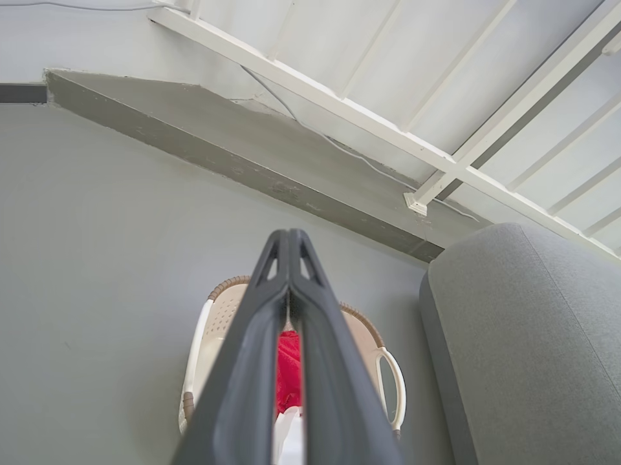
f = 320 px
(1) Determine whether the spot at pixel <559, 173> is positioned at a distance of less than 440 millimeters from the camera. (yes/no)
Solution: no
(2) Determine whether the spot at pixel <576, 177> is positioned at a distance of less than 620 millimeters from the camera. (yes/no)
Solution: no
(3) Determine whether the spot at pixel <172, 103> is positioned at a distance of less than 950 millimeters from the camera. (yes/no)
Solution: yes
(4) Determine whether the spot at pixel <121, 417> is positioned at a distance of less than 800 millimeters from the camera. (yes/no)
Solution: yes
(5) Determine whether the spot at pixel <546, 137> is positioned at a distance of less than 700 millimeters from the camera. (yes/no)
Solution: no
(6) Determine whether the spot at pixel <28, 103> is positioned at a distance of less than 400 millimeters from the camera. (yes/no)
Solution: no
